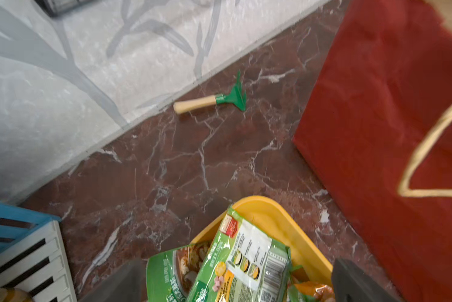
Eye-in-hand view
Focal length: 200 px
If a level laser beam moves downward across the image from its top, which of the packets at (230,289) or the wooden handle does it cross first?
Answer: the wooden handle
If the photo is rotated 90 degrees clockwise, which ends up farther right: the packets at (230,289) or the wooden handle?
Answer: the wooden handle
